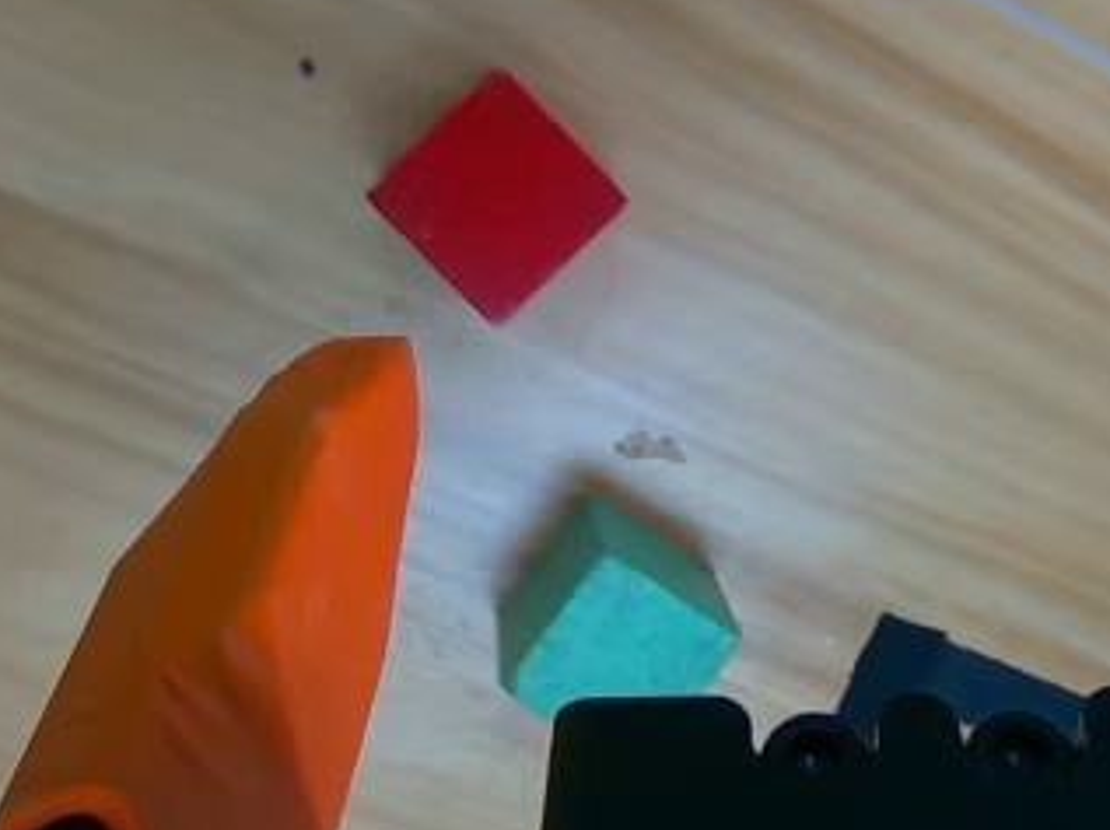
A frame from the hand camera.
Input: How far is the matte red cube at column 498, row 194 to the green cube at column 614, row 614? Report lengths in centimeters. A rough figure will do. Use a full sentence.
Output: Measured point to point, the matte red cube at column 498, row 194 and the green cube at column 614, row 614 are 10 cm apart.
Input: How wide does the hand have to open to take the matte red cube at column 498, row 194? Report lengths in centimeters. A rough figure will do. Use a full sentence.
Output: The real-world width of the matte red cube at column 498, row 194 is close to 4 cm.
